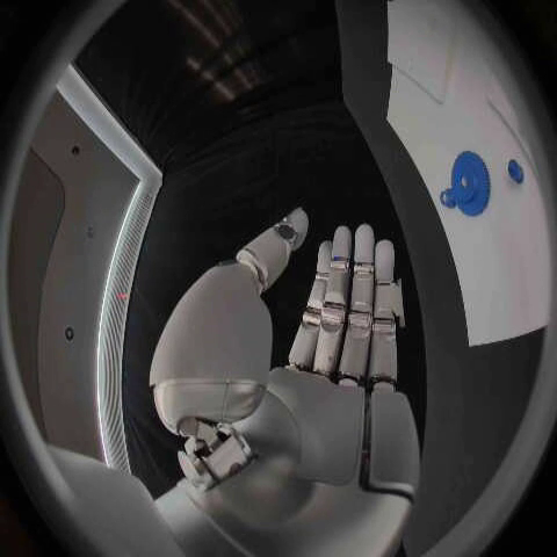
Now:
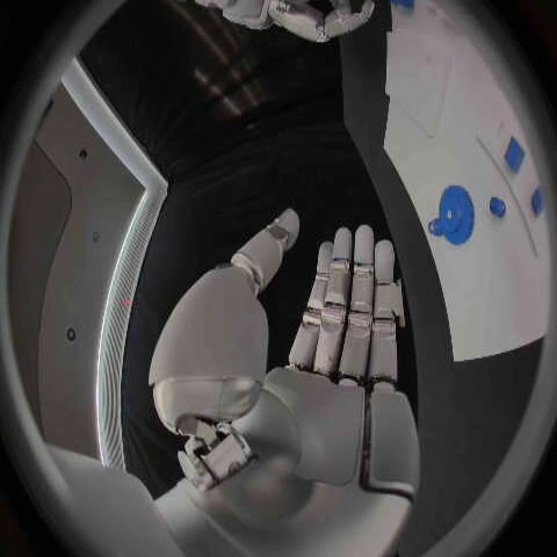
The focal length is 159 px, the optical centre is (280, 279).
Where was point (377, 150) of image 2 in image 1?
[381, 124]
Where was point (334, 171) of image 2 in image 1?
[333, 152]
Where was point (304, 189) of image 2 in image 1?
[302, 171]
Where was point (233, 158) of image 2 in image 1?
[228, 144]
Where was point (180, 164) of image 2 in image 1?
[174, 153]
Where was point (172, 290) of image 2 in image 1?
[169, 282]
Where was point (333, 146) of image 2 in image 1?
[332, 127]
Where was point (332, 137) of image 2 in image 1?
[330, 118]
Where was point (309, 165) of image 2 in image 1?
[307, 147]
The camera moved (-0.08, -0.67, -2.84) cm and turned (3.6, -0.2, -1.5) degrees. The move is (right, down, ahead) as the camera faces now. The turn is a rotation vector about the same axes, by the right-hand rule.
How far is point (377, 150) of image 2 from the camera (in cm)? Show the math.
Same point in image 1: (381, 124)
Lens distortion: too large to triangulate
Depth by eye: about 30.1 cm
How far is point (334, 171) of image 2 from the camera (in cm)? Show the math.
Same point in image 1: (333, 152)
Lens distortion: too large to triangulate
Depth by eye: about 77.1 cm
